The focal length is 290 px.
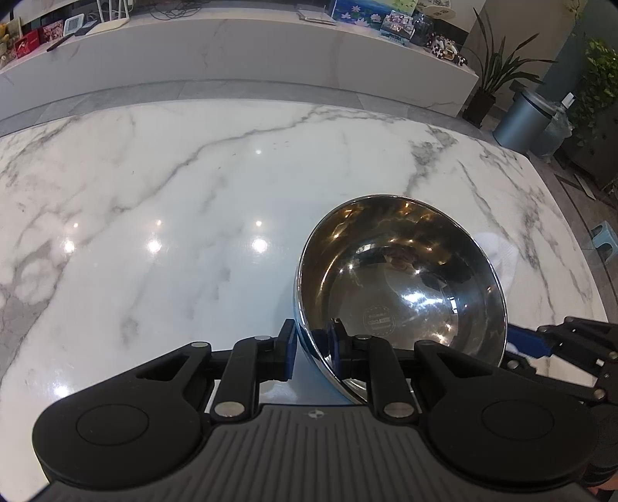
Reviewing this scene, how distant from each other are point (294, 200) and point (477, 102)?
5.411ft

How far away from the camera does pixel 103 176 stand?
213 mm

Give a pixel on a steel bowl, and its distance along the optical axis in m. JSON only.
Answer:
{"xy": [402, 278], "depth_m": 0.178}

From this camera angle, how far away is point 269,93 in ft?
3.453

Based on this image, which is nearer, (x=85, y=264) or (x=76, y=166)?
(x=85, y=264)

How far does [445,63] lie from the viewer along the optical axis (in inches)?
41.41

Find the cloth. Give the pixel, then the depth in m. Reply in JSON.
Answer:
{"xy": [502, 255], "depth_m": 0.274}

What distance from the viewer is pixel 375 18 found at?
3.299 feet

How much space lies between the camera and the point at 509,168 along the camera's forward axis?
0.393 m

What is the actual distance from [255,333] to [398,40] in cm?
137.1

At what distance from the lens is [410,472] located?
4.0cm

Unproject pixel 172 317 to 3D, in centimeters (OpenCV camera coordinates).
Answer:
(-9.4, 4.0, 17.2)

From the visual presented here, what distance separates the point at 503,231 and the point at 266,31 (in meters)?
1.128

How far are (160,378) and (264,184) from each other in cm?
19.9

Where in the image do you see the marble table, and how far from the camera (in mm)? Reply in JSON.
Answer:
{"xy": [155, 201], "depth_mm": 213}

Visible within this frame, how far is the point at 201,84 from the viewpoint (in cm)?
101.1

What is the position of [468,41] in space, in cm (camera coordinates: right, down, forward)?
(87.2, -122.2, 111.3)

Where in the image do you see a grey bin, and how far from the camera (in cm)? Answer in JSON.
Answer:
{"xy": [525, 120], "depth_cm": 117.9}

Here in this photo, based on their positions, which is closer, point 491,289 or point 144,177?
point 491,289

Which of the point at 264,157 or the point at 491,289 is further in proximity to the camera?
the point at 264,157

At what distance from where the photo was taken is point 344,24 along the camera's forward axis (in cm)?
99.4
